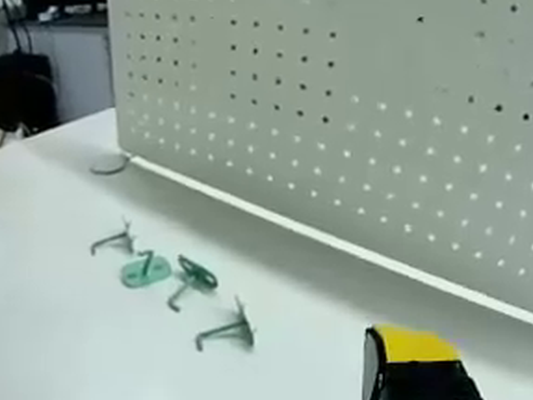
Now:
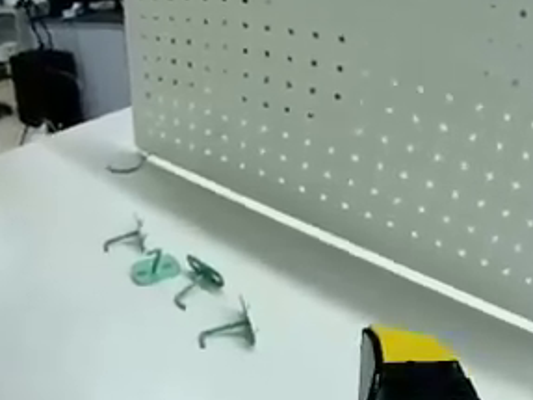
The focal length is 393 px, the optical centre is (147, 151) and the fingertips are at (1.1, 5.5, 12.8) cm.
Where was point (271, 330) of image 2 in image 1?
[268, 330]
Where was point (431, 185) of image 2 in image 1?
[425, 179]
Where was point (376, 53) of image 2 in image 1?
[367, 48]
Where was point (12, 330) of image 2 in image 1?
out of view
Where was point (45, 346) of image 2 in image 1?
[33, 352]
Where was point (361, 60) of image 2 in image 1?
[352, 56]
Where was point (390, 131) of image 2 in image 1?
[383, 126]
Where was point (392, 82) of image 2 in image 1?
[385, 77]
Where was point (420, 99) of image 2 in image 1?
[413, 94]
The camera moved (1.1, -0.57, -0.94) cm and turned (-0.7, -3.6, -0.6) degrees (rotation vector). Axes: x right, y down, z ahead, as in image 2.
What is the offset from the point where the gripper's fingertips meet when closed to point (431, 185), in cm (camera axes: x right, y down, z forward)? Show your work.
In image 1: (425, 179)
Lens distortion: too large to triangulate
Depth by eye ~ 26.8 cm
Right of the camera ~ 24.0 cm
Down from the camera ~ 2.8 cm
Offset = (right, down, depth) - fingertips = (24.0, 2.8, 26.8) - (1.1, 5.5, 12.8) = (22.9, -2.7, 14.0) cm
Between the fingers? no
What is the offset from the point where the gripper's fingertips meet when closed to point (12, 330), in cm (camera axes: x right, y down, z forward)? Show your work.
In image 1: out of view, so can't triangulate
Depth by eye ~ 29.5 cm
Right of the camera ~ -11.5 cm
Down from the camera ~ 15.1 cm
Offset = (right, down, depth) - fingertips = (-11.5, 15.1, 29.5) - (1.1, 5.5, 12.8) = (-12.6, 9.6, 16.7) cm
Between the fingers? no
